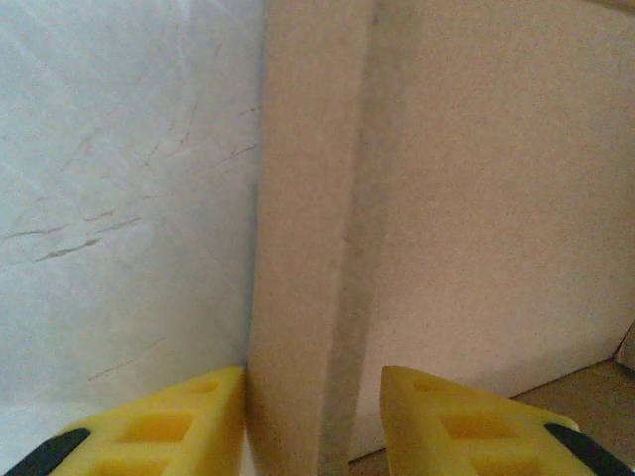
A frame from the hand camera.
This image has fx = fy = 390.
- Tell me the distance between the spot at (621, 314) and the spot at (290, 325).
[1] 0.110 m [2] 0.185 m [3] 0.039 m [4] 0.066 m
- [2] 0.185 m
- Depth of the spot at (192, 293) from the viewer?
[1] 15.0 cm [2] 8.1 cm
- [2] 8.1 cm
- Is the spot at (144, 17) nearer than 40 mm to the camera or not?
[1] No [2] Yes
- [1] No
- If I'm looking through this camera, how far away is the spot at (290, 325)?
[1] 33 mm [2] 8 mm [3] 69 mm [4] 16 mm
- [3] 69 mm
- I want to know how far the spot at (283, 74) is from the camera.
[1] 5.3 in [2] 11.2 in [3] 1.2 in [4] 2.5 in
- [4] 2.5 in
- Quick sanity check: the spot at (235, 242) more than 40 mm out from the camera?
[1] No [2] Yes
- [2] Yes
